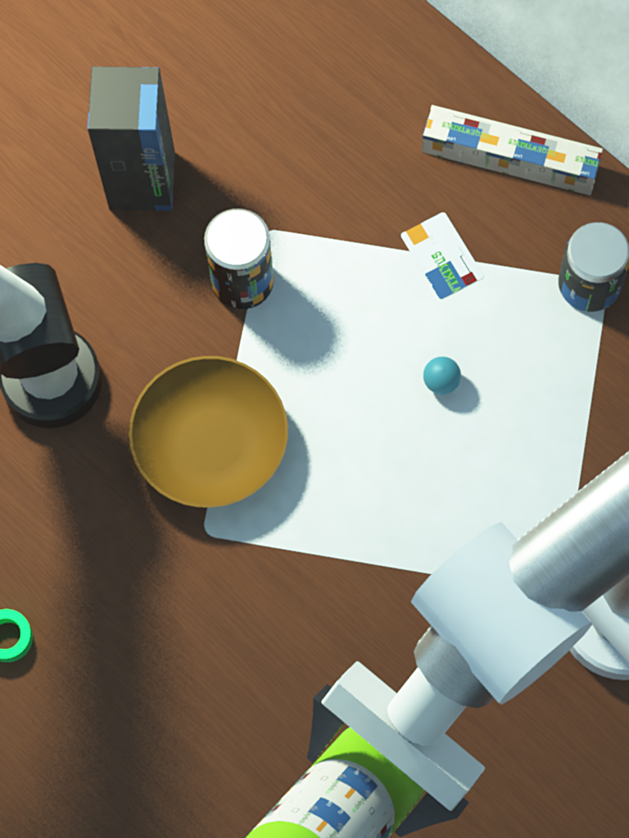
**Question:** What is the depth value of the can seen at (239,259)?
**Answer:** 2.19 meters

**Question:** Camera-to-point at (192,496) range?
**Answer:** 2.22 meters

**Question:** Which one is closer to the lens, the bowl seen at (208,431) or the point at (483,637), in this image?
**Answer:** the point at (483,637)

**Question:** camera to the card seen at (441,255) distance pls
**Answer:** 2.31 meters

